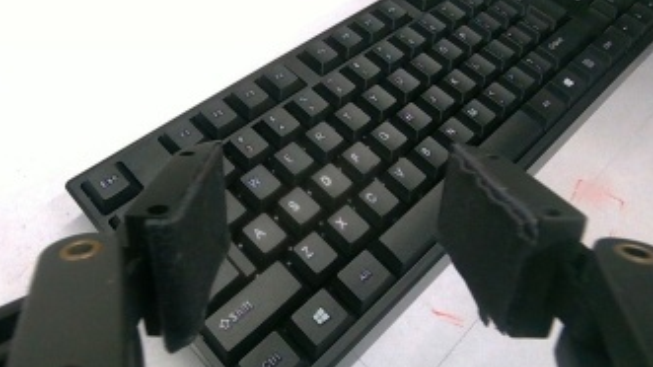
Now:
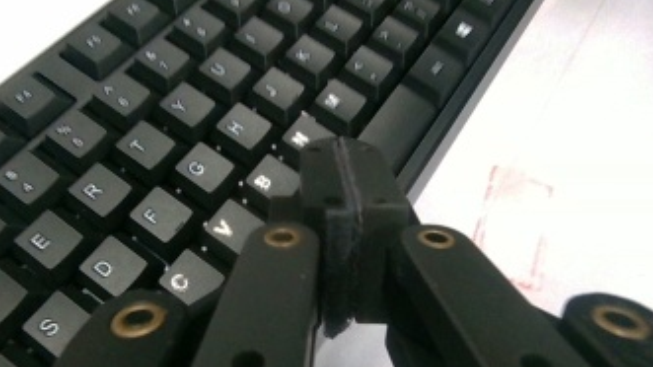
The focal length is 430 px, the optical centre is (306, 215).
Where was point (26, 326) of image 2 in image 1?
[279, 202]
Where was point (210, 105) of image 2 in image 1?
[392, 101]
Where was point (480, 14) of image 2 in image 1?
[581, 74]
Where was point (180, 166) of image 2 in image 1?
[373, 132]
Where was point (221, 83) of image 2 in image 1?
[400, 89]
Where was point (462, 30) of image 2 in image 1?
[567, 82]
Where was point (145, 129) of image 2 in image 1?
[352, 107]
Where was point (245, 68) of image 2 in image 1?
[416, 82]
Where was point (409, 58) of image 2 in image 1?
[527, 94]
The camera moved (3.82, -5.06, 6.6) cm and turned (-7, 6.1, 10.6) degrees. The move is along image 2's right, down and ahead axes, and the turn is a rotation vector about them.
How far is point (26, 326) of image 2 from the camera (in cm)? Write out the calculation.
Same point in image 1: (279, 202)
Lens distortion: small
With the camera's turn undone = (279, 202) rotated by (7, -6.1, -10.6) degrees = (225, 158)
Shift in x = 225 − 26 = 199 px
Pixels from centre = 225 − 306 = -81 px
Depth = (focal length × move right − pixels from centre × move ahead) / shift = (430 × 3.82 − (-81) × 6.6) / 199 = (1642.6 − (-534.6)) / 199 = 2177.2 / 199 = 10.9 cm
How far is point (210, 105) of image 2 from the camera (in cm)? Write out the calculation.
Same point in image 1: (392, 101)
Lens distortion: small
With the camera's turn undone = (392, 101) rotated by (7, -6.1, -10.6) degrees = (320, 34)
Shift in x = 320 − 210 = 110 px
Pixels from centre = 320 − 306 = 14 px
Depth = (focal length × move right − pixels from centre × move ahead) / shift = (430 × 3.82 − 14 × 6.6) / 110 = (1642.6 − 92.4) / 110 = 1550.2 / 110 = 14.1 cm
